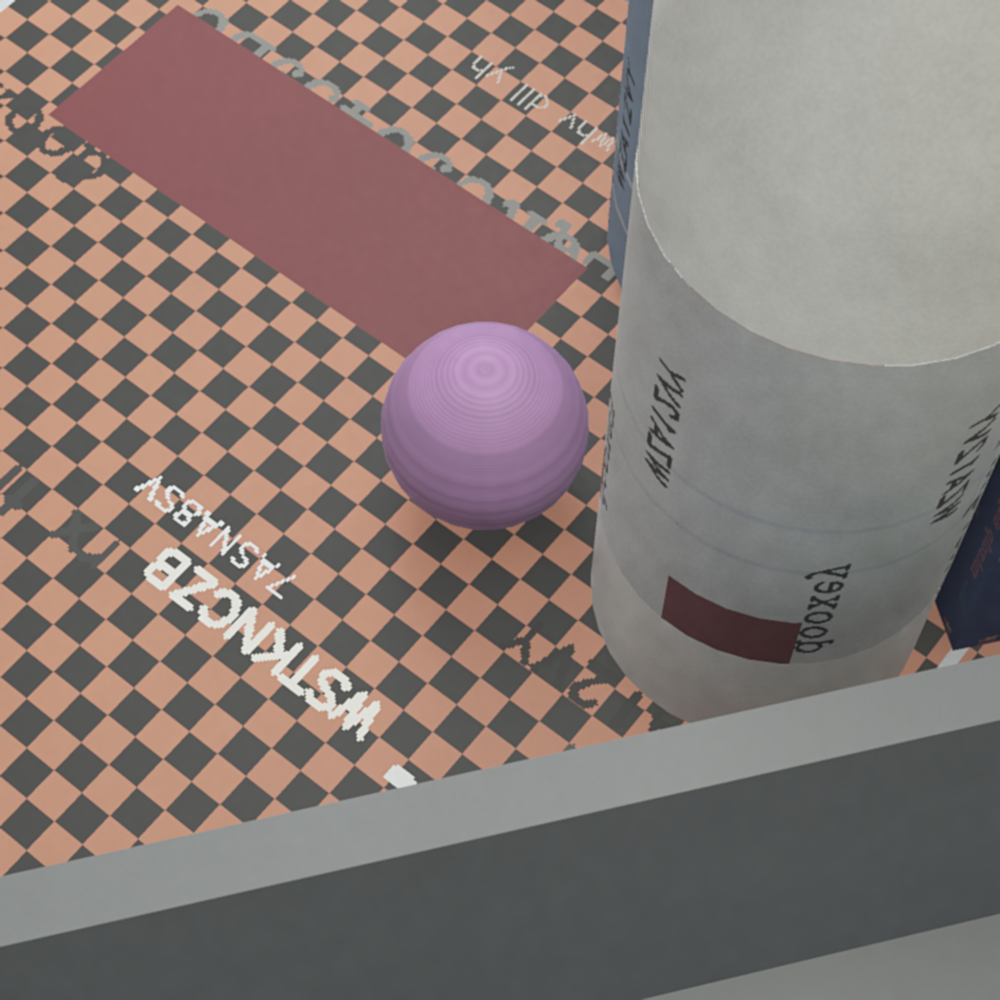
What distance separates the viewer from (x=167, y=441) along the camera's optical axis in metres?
0.483

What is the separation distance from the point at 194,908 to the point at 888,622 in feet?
0.538

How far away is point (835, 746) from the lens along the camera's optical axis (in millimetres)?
317

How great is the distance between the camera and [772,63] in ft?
0.919

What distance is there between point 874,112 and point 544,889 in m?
0.140

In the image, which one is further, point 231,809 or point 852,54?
point 231,809

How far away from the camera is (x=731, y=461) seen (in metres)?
0.352

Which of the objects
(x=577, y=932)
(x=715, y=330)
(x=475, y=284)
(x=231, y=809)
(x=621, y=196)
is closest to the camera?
(x=715, y=330)

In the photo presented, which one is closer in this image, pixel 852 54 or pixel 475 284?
pixel 852 54

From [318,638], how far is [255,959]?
13.2cm

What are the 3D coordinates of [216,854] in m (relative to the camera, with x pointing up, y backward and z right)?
(-0.054, -0.307, -0.043)

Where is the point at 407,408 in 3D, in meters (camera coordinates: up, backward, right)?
(0.020, -0.442, -0.020)

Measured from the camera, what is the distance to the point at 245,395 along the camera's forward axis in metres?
0.489

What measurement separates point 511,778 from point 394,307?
0.212 metres

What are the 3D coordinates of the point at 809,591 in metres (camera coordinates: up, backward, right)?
(-0.017, -0.384, 0.059)

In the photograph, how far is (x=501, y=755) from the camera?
444mm

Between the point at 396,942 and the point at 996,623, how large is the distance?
0.565ft

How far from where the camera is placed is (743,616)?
0.397m

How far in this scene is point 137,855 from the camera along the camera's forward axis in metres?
0.307

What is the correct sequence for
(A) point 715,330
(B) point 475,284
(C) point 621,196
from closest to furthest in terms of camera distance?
(A) point 715,330, (C) point 621,196, (B) point 475,284

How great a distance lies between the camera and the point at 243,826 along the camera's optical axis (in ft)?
1.015

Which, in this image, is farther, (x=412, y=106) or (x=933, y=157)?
(x=412, y=106)

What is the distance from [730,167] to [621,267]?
0.658ft
